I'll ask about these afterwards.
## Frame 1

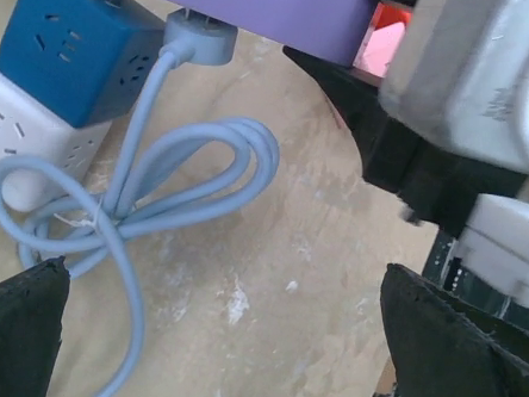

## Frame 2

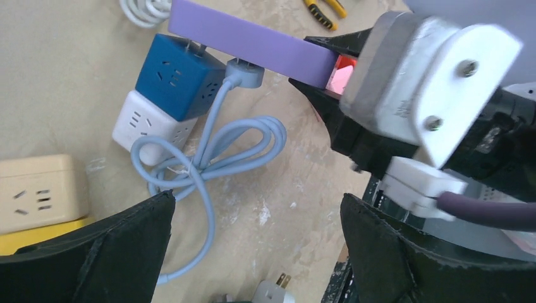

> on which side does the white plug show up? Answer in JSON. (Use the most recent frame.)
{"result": "left"}
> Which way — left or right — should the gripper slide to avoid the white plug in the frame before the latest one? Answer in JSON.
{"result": "right"}
